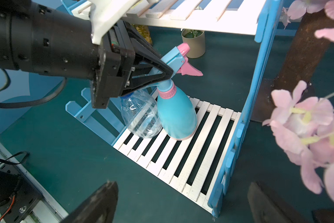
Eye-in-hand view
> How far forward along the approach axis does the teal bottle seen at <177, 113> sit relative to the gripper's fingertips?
It's 21.1 centimetres.
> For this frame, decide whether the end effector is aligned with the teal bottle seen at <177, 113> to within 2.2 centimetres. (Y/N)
N
